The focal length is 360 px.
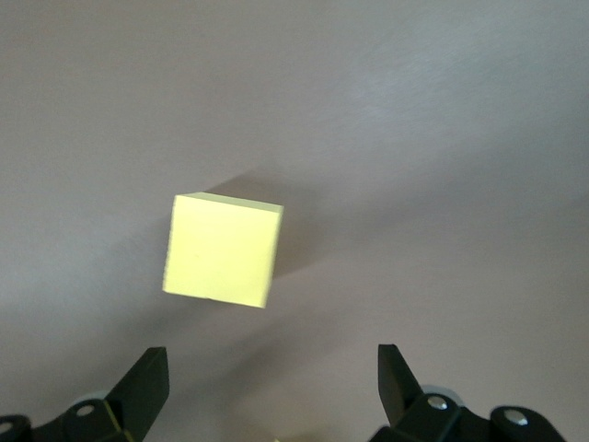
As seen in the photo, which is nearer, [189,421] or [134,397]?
[134,397]

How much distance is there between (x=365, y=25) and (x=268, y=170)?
0.125 meters

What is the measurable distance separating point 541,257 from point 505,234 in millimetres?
34

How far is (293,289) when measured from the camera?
276 mm

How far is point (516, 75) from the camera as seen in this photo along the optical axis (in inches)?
10.11

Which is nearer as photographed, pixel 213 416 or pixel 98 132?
pixel 98 132

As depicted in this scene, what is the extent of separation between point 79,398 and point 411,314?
0.905 feet

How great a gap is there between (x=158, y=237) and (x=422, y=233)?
0.661 ft

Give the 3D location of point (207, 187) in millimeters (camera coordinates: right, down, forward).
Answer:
(-67, -26, 267)

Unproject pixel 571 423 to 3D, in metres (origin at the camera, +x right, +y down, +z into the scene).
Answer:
(0.223, 0.163, 0.288)

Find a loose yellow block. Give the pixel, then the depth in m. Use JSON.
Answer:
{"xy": [223, 249], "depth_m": 0.212}

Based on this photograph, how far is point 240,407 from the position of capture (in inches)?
11.28

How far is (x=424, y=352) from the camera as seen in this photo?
0.922ft

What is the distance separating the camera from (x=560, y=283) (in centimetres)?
27.4

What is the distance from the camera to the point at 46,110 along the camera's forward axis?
260mm

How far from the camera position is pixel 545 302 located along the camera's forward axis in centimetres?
27.6

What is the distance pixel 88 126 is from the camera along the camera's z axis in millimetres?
262
